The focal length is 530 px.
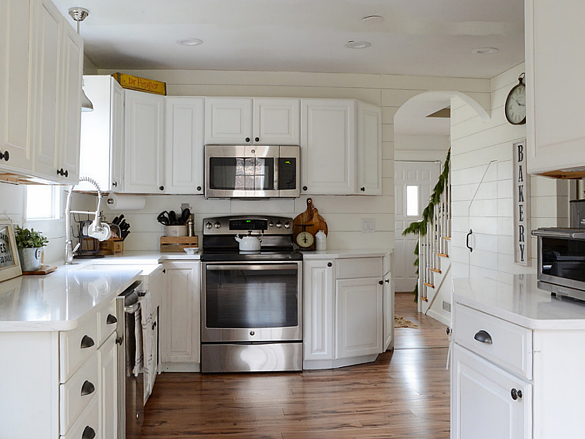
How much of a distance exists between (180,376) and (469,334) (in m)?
2.60

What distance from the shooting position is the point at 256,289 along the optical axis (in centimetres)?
411

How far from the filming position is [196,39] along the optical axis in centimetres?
391

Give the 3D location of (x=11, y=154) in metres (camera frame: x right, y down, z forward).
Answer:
(-1.05, -0.24, 1.99)

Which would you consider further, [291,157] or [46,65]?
[291,157]

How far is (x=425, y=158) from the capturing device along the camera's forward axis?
849cm

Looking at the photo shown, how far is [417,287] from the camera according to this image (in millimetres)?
6986

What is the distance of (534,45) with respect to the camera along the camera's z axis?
223 centimetres

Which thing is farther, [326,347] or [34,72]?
[326,347]

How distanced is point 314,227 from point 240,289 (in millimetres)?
967

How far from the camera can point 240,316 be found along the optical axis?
4108mm

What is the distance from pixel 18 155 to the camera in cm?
205

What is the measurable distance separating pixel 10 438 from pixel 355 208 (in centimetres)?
363

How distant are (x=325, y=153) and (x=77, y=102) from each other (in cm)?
218

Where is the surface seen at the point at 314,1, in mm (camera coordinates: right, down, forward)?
(130, -1300, 3180)

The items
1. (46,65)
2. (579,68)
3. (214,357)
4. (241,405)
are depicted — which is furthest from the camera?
(214,357)

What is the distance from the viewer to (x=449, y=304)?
5.86 m

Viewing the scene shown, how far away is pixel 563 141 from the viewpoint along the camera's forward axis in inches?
81.4

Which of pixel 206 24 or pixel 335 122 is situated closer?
pixel 206 24

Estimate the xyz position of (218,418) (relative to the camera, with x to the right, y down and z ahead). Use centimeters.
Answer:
(-45, 120, 322)

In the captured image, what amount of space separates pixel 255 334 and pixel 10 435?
260 cm

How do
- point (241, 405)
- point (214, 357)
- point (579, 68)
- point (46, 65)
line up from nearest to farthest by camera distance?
point (579, 68) < point (46, 65) < point (241, 405) < point (214, 357)

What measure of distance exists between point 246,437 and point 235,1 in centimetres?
251
